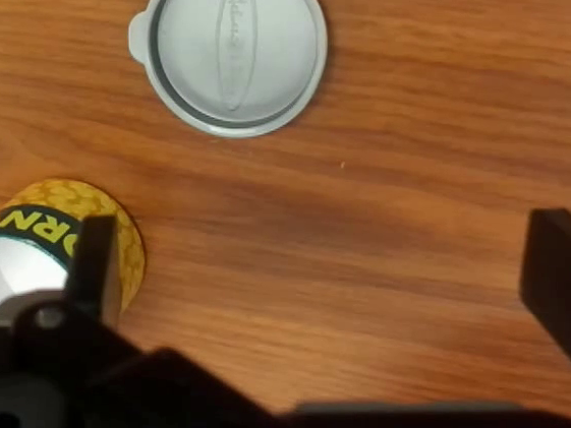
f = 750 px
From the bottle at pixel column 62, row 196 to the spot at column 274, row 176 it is 0.081 metres.
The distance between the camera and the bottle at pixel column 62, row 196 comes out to 0.276 metres.
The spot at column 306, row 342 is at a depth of 0.301 metres.
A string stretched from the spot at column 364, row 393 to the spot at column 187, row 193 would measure 0.105 metres.
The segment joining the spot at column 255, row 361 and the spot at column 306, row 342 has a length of 0.023 metres.
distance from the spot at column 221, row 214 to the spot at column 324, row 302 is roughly 0.052 metres
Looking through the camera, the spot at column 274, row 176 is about 0.277 metres away.
